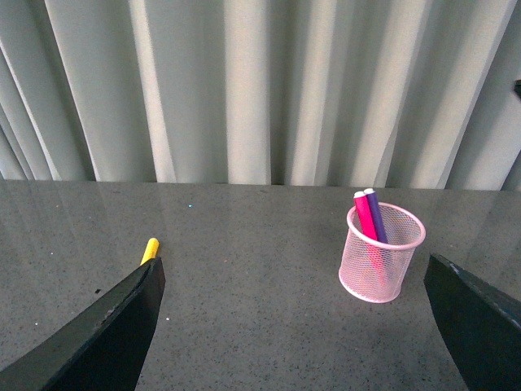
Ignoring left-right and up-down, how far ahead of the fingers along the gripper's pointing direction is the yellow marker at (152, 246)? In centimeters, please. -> 29.6 centimeters.
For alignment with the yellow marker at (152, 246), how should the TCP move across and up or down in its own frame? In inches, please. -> Left: 6.5 inches / down: 8.8 inches.
